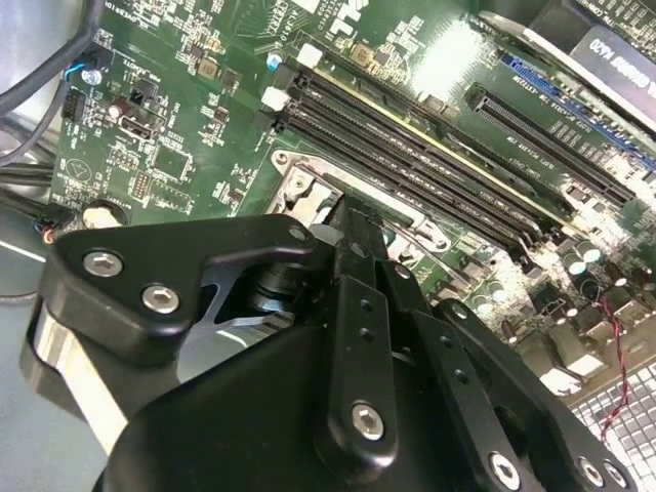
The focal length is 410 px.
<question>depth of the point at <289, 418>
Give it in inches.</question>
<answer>2.6 inches</answer>
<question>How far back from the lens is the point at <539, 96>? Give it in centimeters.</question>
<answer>17.0 centimeters</answer>
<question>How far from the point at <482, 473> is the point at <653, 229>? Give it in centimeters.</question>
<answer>20.5 centimeters</answer>
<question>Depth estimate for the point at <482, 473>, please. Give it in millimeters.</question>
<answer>63 millimeters</answer>
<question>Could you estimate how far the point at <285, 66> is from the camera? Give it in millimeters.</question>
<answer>153 millimeters</answer>
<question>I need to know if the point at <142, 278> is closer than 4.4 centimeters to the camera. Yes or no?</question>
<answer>no</answer>
